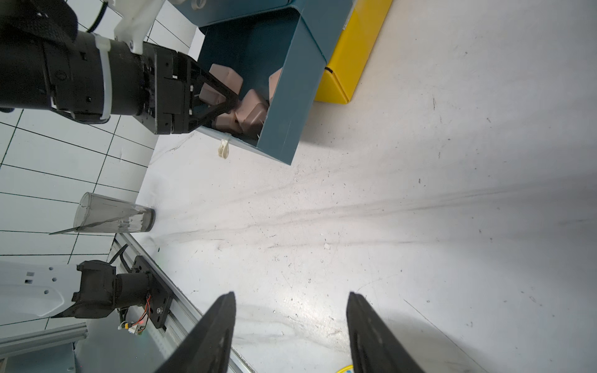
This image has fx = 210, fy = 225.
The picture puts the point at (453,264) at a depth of 197 millimetres.
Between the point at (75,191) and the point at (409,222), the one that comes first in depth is the point at (409,222).
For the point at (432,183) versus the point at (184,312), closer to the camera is the point at (432,183).
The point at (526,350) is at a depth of 162 millimetres.
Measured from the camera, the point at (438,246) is 207 millimetres away.
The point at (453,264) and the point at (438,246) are 18 millimetres apart.
